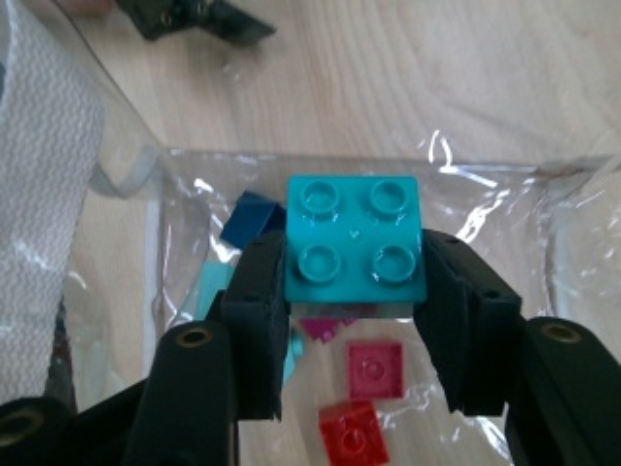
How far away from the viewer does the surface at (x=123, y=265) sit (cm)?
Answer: Roughly 24.8 cm.
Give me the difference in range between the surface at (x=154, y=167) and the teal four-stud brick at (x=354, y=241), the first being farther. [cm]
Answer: Roughly 14.0 cm.
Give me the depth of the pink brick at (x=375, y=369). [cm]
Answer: Roughly 23.6 cm.
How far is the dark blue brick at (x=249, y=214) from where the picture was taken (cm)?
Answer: Roughly 22.8 cm.
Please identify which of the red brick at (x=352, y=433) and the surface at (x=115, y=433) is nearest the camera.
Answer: The surface at (x=115, y=433).
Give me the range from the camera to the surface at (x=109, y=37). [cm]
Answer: Roughly 25.7 cm.
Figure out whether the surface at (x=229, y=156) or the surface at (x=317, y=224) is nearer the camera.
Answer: The surface at (x=317, y=224).
